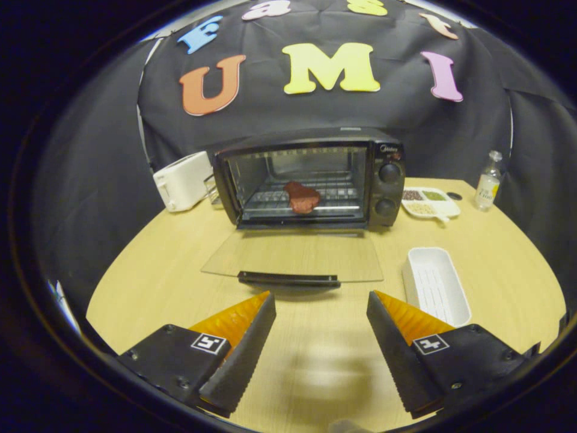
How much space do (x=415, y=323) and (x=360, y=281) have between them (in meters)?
0.191

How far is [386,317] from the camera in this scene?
91 mm

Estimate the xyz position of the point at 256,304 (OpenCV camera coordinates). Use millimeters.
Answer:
(-26, 72, 125)

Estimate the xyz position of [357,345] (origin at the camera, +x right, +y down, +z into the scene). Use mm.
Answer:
(71, 174, 165)

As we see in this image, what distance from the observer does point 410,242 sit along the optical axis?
1.026 ft

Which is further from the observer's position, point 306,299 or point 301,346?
point 306,299

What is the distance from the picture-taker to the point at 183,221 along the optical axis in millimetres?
533

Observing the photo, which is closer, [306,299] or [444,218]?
[306,299]

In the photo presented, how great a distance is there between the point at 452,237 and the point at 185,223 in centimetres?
68.4

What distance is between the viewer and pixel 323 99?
1.869 ft

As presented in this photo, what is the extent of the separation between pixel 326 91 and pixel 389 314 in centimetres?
75.1

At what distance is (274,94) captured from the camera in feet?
1.913

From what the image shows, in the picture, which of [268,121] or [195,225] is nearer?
[195,225]

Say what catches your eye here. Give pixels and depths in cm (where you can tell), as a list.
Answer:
- black toaster oven [310, 177]: 54.0 cm
- white rectangular tray [436, 285]: 20.2 cm
- white toaster [183, 181]: 53.4 cm
- small clear bottle [488, 181]

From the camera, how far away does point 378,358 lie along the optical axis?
0.139 m

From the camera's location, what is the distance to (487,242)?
0.794ft

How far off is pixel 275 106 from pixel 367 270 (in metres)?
0.683

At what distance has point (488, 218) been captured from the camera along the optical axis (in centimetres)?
30.5
